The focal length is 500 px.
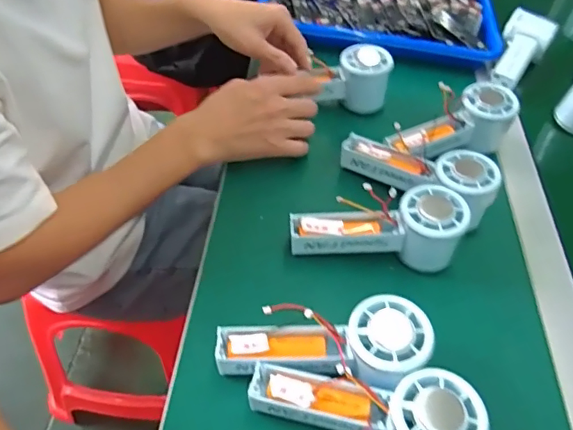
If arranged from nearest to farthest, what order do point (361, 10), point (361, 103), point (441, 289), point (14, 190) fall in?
point (14, 190)
point (441, 289)
point (361, 103)
point (361, 10)

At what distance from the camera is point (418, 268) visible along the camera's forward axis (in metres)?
0.45

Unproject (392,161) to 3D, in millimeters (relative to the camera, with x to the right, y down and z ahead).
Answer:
(105, -53, 499)

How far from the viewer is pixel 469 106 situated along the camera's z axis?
539mm

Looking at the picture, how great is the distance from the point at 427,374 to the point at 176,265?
41.7cm

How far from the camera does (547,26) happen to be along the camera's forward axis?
0.67 m

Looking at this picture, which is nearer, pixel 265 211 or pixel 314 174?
pixel 265 211

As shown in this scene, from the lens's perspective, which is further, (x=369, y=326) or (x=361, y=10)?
(x=361, y=10)

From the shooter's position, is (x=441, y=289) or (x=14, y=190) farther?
(x=441, y=289)

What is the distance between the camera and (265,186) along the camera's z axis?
0.51 metres

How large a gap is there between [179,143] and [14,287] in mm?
198

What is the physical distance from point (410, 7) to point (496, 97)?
256 mm

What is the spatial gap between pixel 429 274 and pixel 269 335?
17.1 centimetres

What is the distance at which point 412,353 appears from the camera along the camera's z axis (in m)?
0.34

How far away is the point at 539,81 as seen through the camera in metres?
0.96

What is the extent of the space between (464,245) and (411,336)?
168 millimetres

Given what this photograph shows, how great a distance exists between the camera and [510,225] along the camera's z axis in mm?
486

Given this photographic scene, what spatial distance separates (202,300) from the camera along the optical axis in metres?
0.42

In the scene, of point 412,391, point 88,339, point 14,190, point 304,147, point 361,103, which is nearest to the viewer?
point 412,391

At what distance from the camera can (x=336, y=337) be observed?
0.36m

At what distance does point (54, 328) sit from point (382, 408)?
25.85 inches

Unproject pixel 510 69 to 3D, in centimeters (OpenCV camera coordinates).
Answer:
(28.4, -18.4, 63.8)

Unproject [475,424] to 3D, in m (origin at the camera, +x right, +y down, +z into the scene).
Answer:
(0.116, 0.129, 0.310)
